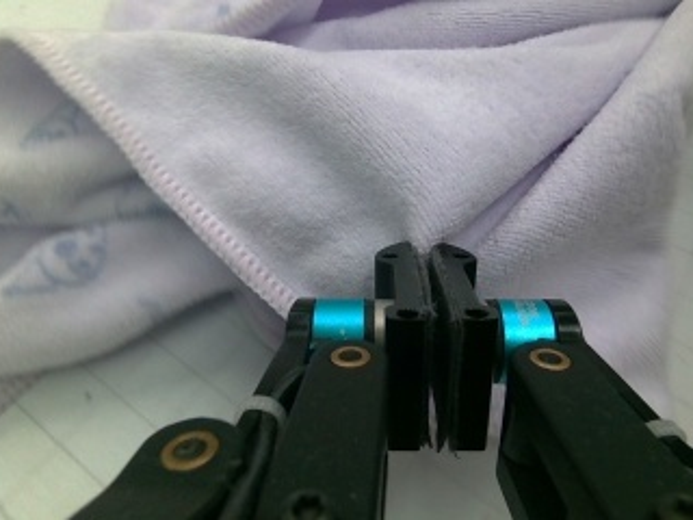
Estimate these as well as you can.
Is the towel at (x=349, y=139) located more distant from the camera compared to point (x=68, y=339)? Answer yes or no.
No
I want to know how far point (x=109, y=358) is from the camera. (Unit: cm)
16.1
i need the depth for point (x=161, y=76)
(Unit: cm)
12.4
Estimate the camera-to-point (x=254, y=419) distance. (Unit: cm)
6.5
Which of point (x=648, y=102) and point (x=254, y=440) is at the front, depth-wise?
point (x=254, y=440)
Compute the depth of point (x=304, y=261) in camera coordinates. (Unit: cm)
11.9
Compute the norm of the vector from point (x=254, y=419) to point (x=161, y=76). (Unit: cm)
9.8
